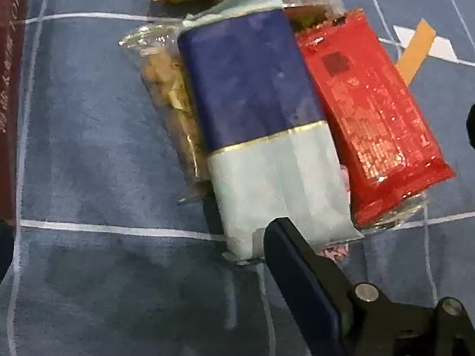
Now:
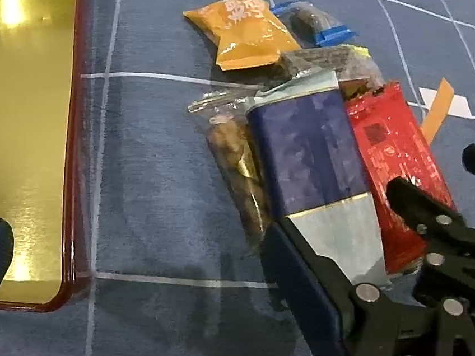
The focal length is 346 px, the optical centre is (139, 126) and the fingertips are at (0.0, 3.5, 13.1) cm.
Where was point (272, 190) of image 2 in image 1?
[204, 121]
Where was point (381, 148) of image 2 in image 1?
[343, 79]
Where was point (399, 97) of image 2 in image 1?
[365, 27]
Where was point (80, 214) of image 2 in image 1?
[5, 157]
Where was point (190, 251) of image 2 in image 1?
[115, 195]
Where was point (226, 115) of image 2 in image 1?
[157, 46]
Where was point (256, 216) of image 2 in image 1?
[190, 154]
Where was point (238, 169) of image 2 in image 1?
[170, 102]
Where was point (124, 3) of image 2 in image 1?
out of view
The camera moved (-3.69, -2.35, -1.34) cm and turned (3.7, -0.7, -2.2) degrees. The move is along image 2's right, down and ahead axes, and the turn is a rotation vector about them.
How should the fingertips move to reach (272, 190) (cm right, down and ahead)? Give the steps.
Same point in image 1: (204, 121)
Lens distortion: too large to triangulate
Depth ≈ 16.0 cm
Right of the camera ≈ 6.6 cm
Down from the camera ≈ 3.1 cm
Offset = (right, down, depth) − fingertips = (6.6, 3.1, 16.0) − (0.0, 3.5, 13.1) = (6.6, -0.4, 2.9) cm
Would the fingertips close on that exact spot? no
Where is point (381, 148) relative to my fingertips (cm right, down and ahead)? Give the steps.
Same point in image 1: (343, 79)
Lens distortion: too large to triangulate
Depth ≈ 17.3 cm
Right of the camera ≈ 14.8 cm
Down from the camera ≈ 1.3 cm
Offset = (right, down, depth) − fingertips = (14.8, 1.3, 17.3) − (0.0, 3.5, 13.1) = (14.8, -2.2, 4.2) cm
Would the fingertips close on that exact spot? no
